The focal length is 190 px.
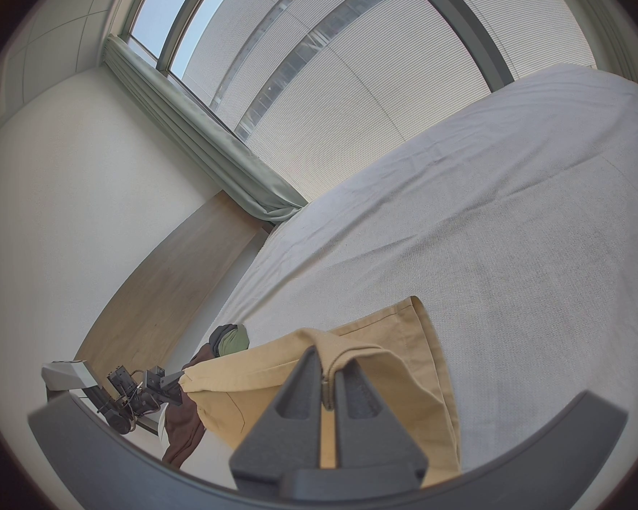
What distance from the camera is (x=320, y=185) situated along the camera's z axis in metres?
1.163

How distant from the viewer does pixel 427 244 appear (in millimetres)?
263

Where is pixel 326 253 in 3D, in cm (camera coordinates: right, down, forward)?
(1.9, -0.3, 49.0)

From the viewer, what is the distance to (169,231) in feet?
2.986

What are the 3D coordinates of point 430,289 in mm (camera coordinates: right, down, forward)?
(140, 45, 213)

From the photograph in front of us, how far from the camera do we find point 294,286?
491 millimetres

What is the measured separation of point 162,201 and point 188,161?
1.302 feet

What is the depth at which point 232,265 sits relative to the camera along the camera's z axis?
1.106 metres

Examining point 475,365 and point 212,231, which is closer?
point 475,365

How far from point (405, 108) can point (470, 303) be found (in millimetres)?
990

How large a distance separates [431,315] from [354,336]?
100mm

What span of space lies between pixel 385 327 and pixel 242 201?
1.219 meters

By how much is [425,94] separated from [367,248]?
2.954 feet

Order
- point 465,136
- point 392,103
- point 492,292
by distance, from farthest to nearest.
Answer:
point 392,103 > point 465,136 > point 492,292

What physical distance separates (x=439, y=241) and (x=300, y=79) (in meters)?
1.067

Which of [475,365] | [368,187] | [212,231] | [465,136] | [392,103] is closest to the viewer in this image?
[475,365]

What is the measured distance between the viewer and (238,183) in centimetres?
112.6

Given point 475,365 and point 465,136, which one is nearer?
point 475,365

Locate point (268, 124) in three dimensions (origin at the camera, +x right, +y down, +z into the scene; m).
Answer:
(-0.309, -0.785, 0.966)

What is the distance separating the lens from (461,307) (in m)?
0.168

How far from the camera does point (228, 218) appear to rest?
1.167 metres

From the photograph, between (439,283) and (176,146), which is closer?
(439,283)

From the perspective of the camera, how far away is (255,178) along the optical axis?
1.100 meters
